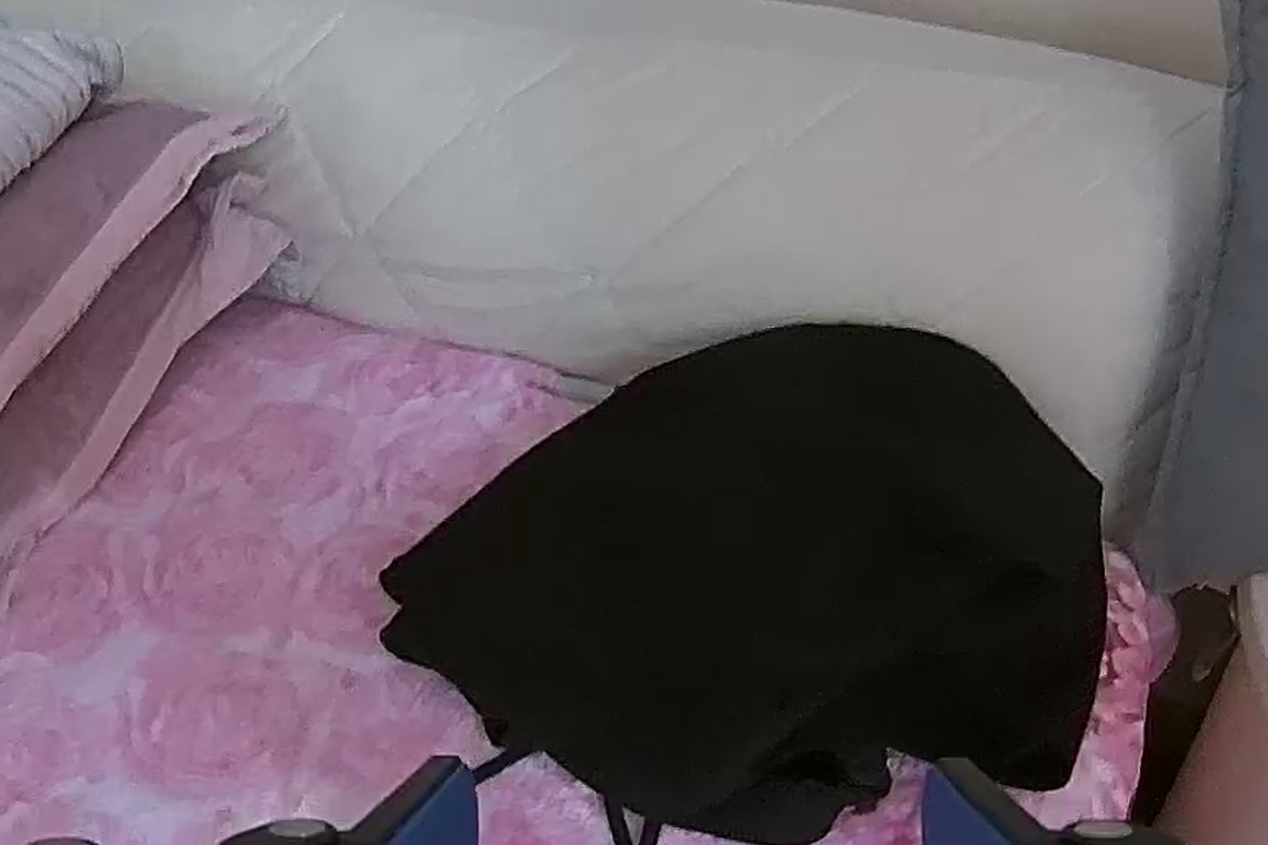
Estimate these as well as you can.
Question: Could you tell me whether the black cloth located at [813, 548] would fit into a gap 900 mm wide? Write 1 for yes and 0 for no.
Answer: 1

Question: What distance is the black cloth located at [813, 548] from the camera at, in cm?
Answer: 60.3 cm

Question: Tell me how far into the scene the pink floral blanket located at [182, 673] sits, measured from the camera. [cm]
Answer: 62.8 cm

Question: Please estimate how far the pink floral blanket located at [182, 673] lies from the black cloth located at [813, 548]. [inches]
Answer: 15.7 in

